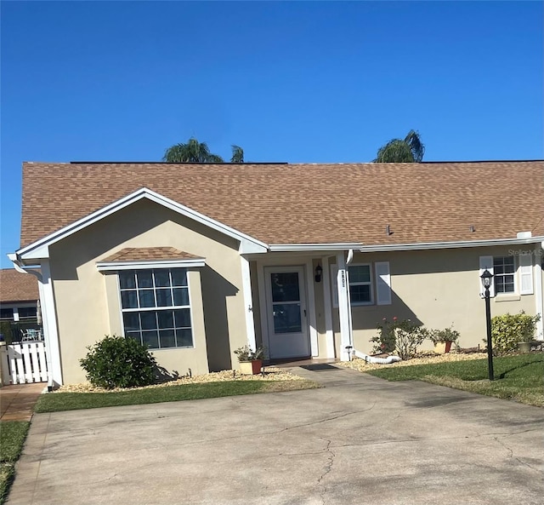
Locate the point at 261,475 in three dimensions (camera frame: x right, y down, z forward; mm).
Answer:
(-101, 2107, 5176)

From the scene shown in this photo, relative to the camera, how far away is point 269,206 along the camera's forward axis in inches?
602

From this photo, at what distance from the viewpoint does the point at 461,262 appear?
48.8 feet

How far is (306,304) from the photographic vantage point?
1416 cm

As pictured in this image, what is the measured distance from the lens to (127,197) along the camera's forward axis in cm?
1184

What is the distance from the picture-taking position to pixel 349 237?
46.8 ft

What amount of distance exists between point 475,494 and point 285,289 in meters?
9.86

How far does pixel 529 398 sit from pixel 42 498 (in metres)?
6.53

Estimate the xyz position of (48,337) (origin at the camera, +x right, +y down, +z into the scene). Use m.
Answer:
(-4.81, 1.83, 11.76)

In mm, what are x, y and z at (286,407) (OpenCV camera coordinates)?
(229, 2384, 8430)

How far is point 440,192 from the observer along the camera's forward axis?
56.0 feet

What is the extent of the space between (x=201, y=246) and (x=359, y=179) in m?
6.98

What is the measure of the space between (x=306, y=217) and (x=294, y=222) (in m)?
0.52

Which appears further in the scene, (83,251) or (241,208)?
(241,208)

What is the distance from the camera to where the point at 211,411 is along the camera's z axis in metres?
8.34

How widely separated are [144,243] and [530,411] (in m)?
8.37

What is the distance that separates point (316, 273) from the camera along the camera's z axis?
14195 millimetres

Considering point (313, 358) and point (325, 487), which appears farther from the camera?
point (313, 358)

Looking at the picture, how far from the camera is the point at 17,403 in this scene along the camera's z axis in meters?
10.2

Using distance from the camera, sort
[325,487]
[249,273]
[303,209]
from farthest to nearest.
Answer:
[303,209]
[249,273]
[325,487]

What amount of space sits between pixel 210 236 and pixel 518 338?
8269 mm

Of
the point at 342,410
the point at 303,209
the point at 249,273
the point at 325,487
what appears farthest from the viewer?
the point at 303,209

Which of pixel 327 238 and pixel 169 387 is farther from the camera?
pixel 327 238
